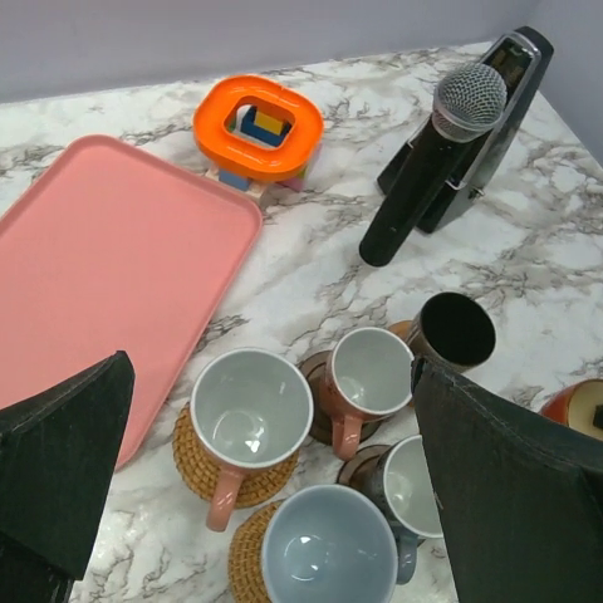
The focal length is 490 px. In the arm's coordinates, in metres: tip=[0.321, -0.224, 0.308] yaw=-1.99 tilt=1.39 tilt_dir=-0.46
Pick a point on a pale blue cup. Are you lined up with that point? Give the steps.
Pale blue cup: at (329, 552)
Where the gripper would land, going straight down: (222, 483)
Offset right in the picture ~ 0.083 m
Offset up in the picture ~ -0.037 m
Picture right, in the arm's axes = (cos(yaw), sin(yaw)) = (cos(-1.99), sin(-1.99)) = (-0.407, -0.913)
Picture up, in the arm's axes = (-sin(yaw), cos(yaw)) = (0.913, -0.407)
Move = offset right * picture right + offset up * picture up = 0.083 * (-0.407, -0.913) + (-0.037) * (0.913, -0.407) = (-0.068, -0.061) m
New position = tip + move = (0.321, -0.224) + (-0.068, -0.061) = (0.253, -0.285) m
Distance to move = sqrt((-0.068)**2 + (-0.061)**2) = 0.091 m
Lined up (within 0.02 m)? 0.091 >= 0.02, so no
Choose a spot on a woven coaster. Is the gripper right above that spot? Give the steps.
Woven coaster: at (197, 470)
Where the gripper would land, going straight down: (222, 483)
Offset right in the picture ~ -0.015 m
Offset up in the picture ~ 0.024 m
Picture right, in the arm's axes = (cos(yaw), sin(yaw)) = (cos(-1.99), sin(-1.99)) = (-0.407, -0.913)
Picture up, in the arm's axes = (-sin(yaw), cos(yaw)) = (0.913, -0.407)
Move = offset right * picture right + offset up * picture up = -0.015 * (-0.407, -0.913) + 0.024 * (0.913, -0.407) = (0.028, 0.004) m
New position = tip + move = (0.321, -0.224) + (0.028, 0.004) = (0.349, -0.220) m
Distance to move = sqrt(0.028**2 + 0.004**2) = 0.028 m
Lined up (within 0.02 m)? 0.028 >= 0.02, so no
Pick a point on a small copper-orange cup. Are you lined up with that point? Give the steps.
Small copper-orange cup: at (366, 388)
Where the gripper would land, going straight down: (222, 483)
Offset right in the picture ~ 0.117 m
Offset up in the picture ~ 0.086 m
Picture right, in the arm's axes = (cos(yaw), sin(yaw)) = (cos(-1.99), sin(-1.99)) = (-0.407, -0.913)
Picture up, in the arm's axes = (-sin(yaw), cos(yaw)) = (0.913, -0.407)
Move = offset right * picture right + offset up * picture up = 0.117 * (-0.407, -0.913) + 0.086 * (0.913, -0.407) = (0.031, -0.142) m
New position = tip + move = (0.321, -0.224) + (0.031, -0.142) = (0.352, -0.366) m
Distance to move = sqrt(0.031**2 + (-0.142)**2) = 0.145 m
Lined up (within 0.02 m)? 0.145 >= 0.02, so no
